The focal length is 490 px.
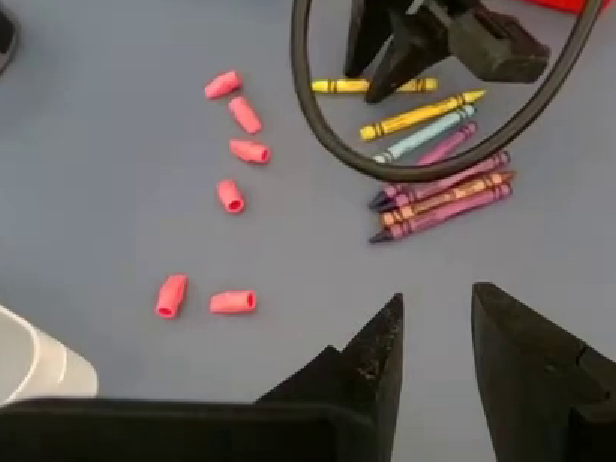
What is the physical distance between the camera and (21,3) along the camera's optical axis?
41.2 cm

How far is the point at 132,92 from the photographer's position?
1.174ft

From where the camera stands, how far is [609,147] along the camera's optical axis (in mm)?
294

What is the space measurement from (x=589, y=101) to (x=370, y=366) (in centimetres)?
32.7

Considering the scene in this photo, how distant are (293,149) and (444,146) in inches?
3.86

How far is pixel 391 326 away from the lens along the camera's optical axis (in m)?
0.081

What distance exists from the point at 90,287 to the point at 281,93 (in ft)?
0.559

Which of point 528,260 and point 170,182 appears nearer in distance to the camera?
point 528,260

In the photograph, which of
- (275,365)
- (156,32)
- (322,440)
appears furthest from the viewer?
(156,32)

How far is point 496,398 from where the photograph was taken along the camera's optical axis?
3.18 inches

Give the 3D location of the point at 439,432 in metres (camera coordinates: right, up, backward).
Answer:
(0.066, -0.100, -0.236)

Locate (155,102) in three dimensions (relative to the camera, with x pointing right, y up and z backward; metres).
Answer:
(-0.103, 0.088, -0.351)

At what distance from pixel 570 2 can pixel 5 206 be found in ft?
1.352

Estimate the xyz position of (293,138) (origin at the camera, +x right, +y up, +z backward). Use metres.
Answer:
(-0.009, 0.061, -0.324)

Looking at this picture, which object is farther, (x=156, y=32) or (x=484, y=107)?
(x=156, y=32)

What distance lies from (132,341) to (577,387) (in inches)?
10.11

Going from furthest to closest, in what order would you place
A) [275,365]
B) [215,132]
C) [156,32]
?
[156,32] > [215,132] > [275,365]

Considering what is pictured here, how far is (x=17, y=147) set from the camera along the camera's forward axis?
0.347 meters

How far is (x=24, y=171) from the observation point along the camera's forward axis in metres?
0.337

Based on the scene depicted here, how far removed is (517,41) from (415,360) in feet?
0.562

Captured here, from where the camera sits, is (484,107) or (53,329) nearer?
(53,329)

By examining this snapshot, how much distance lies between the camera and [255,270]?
0.939 feet

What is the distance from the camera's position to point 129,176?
326 millimetres
